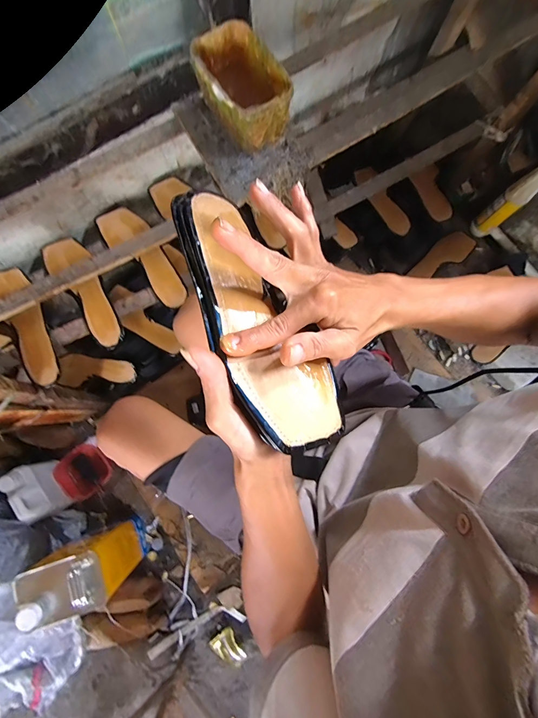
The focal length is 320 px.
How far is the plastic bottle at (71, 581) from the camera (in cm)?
71.8
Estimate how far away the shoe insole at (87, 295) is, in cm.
62.9
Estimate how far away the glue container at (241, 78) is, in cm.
45.9
